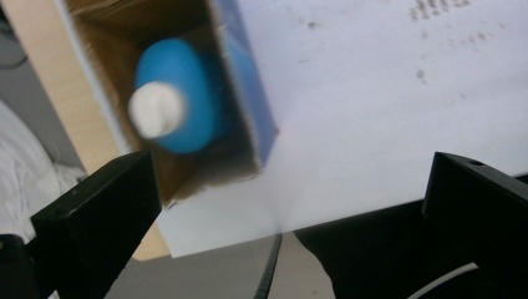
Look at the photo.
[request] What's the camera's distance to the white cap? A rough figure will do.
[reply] 16cm.
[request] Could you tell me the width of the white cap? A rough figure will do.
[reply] 3cm.
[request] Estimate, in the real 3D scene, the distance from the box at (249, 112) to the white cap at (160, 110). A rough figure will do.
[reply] 7cm.
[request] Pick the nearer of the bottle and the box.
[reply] The bottle.
